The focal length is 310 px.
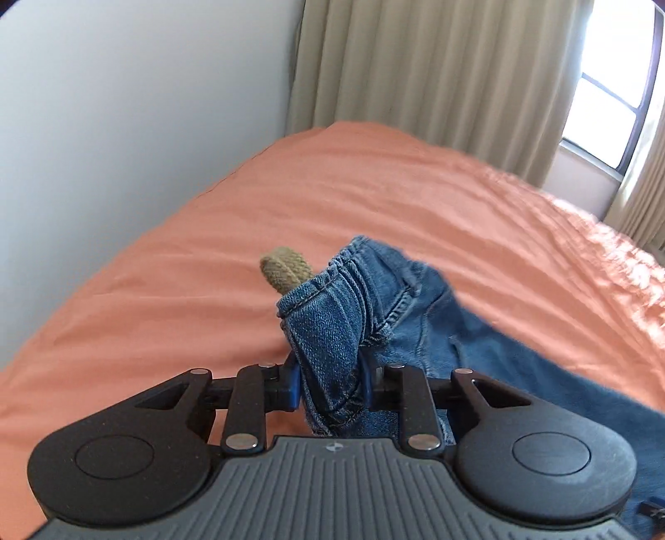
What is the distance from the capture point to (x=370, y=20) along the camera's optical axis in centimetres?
117.4

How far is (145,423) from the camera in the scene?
2.31 inches

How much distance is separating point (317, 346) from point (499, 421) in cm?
7.8

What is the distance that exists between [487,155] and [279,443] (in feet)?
5.670

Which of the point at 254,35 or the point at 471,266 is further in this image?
the point at 254,35

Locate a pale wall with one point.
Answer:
(125, 104)

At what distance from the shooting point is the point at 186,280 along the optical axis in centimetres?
34.9

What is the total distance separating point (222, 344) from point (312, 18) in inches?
67.35

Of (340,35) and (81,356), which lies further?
(340,35)

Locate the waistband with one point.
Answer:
[333,316]

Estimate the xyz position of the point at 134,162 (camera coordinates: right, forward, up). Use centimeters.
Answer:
(-63.8, 76.1, 35.7)

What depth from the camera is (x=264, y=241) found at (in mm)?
420

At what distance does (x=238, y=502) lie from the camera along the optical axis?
42mm

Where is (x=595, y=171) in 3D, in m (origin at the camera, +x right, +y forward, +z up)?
(1.544, 1.304, 0.634)

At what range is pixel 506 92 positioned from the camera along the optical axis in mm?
1192

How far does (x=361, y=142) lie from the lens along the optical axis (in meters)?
0.770

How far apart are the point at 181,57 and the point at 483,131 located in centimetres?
139.6

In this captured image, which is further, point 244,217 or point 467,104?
point 467,104

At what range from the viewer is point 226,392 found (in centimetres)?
8.7
